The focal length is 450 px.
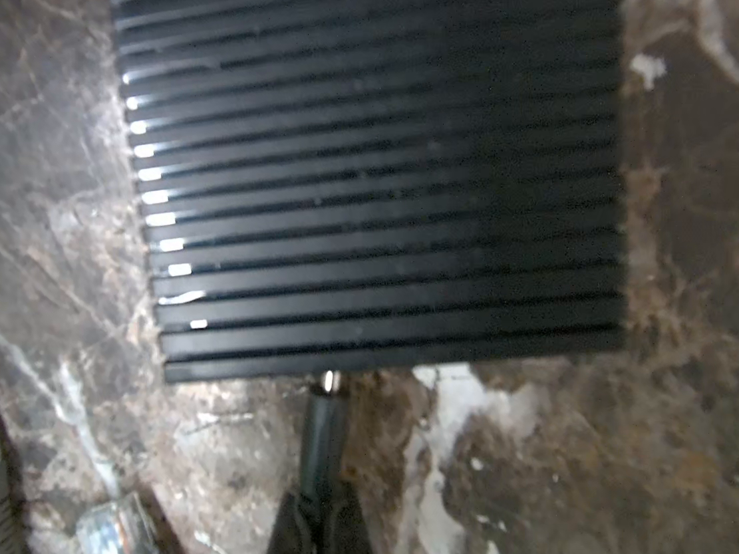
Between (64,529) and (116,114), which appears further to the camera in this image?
(64,529)

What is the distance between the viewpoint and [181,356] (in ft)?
0.301

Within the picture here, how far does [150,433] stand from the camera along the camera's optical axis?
0.316 ft

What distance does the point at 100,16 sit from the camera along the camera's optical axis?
77mm

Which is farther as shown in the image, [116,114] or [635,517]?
[635,517]

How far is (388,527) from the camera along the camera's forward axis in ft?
0.335

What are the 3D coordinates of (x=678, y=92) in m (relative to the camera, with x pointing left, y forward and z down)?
(-0.054, 0.084, -0.031)

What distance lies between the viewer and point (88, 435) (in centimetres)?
9.6

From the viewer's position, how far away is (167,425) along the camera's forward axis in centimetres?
9.6

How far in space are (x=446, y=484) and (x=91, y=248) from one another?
0.088 meters

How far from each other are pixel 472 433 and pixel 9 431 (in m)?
0.103

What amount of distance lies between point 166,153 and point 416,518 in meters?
0.089

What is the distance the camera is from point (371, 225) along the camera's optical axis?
83 mm

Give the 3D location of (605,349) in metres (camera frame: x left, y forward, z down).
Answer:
(-0.045, 0.093, 0.013)

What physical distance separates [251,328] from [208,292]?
0.011 m

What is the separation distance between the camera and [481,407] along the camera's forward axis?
0.096m
